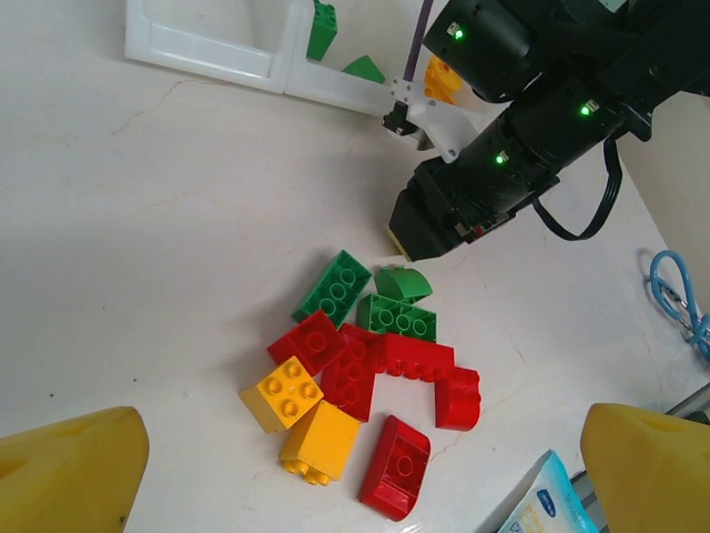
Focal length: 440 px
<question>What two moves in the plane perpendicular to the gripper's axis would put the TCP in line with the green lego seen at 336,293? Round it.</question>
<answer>2 cm left / 9 cm down</answer>
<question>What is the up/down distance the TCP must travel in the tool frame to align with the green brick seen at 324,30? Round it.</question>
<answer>9 cm up</answer>
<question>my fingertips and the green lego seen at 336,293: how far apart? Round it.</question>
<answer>~23 cm</answer>
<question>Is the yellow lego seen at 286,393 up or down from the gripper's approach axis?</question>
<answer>down</answer>
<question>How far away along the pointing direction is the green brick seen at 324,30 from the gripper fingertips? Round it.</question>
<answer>~39 cm</answer>
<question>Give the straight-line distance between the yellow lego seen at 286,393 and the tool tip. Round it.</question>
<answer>~17 cm</answer>
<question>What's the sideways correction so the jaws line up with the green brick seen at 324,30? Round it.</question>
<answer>3 cm left</answer>
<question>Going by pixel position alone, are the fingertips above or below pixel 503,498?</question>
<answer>above</answer>
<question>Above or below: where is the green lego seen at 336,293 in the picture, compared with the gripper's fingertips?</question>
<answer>above</answer>
